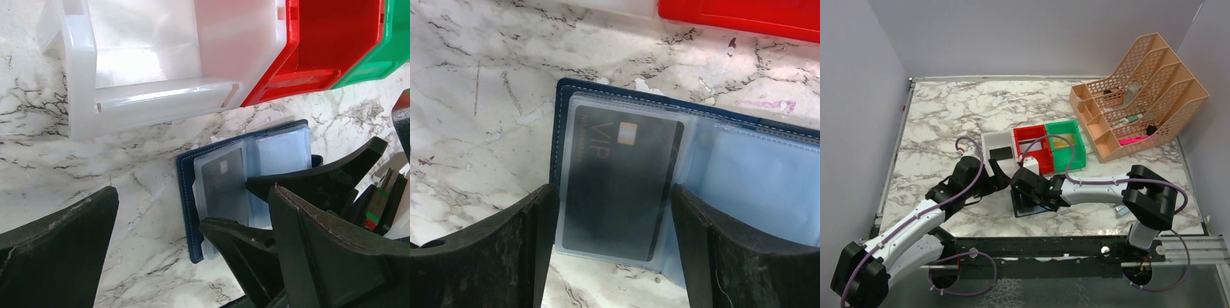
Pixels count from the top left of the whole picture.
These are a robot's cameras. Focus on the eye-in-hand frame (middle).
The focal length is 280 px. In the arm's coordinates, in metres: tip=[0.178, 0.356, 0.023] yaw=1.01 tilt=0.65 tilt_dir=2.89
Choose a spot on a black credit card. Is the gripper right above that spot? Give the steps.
Black credit card: at (620, 169)
Where the gripper would land: (615, 191)
Error right in the image ≈ 0.003 m
Error up in the image ≈ 0.012 m
Image right, in the arm's axes = (cos(yaw), sin(yaw)) = (cos(1.01), sin(1.01)) = (0.532, 0.847)
Image up, in the arm's axes = (-sin(yaw), cos(yaw)) = (-0.847, 0.532)
Move = error right × image right + error up × image up = 0.003 × (0.532, 0.847) + 0.012 × (-0.847, 0.532) = (-0.009, 0.009) m
Target = tip + move = (0.178, 0.356) + (-0.009, 0.009) = (0.169, 0.365) m
Distance to move = √((-0.009)² + 0.009²) = 0.013 m
Lined up (within 0.02 m)? 0.013 < 0.02, so yes
